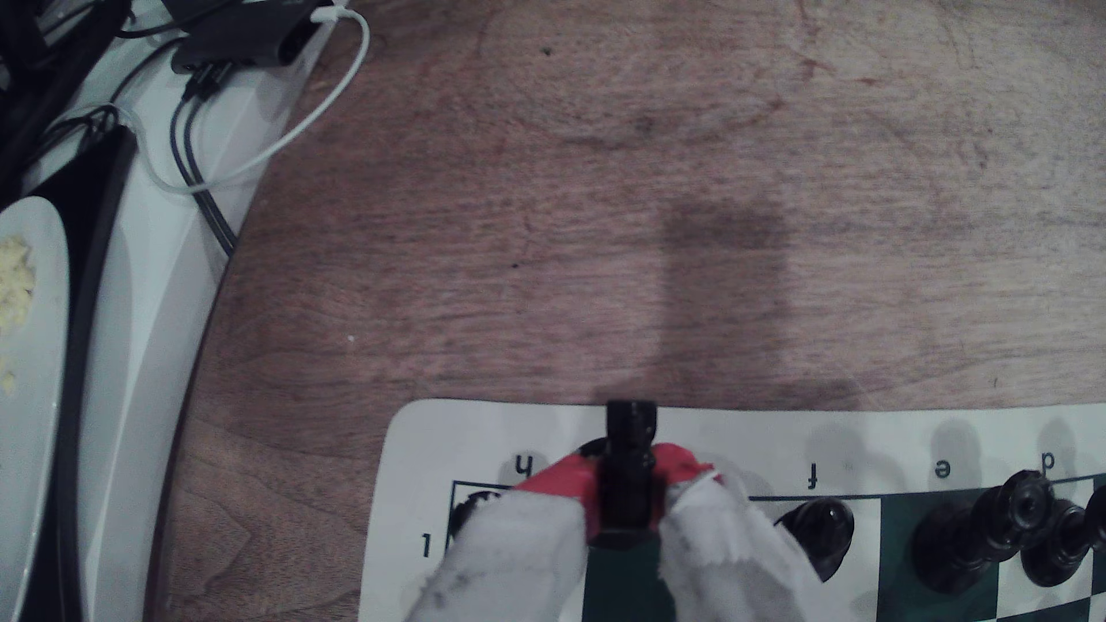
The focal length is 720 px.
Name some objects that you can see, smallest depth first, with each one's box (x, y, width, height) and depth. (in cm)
green white chessboard mat: [359, 400, 747, 222], 16.8 cm
black cable: [21, 105, 97, 69], 32.6 cm

